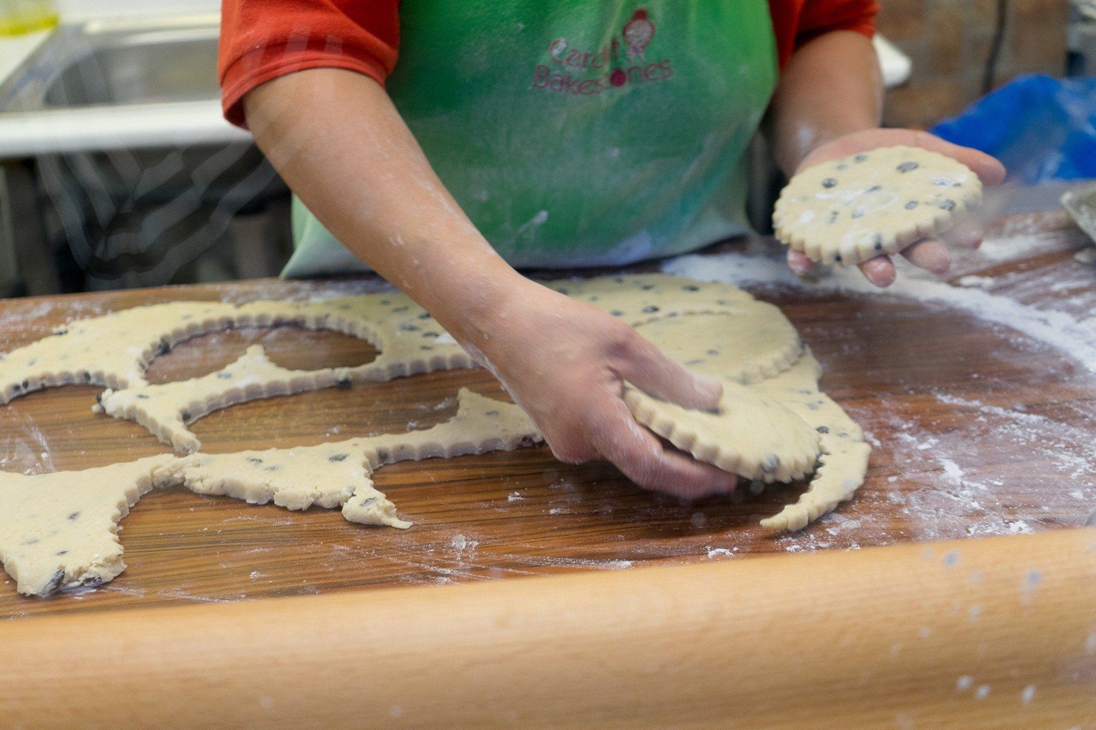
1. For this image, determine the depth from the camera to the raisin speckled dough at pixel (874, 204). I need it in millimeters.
It's roughly 875 millimeters from the lens.
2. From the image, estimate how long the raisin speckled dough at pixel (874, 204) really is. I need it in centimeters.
It's 13.0 centimeters long.
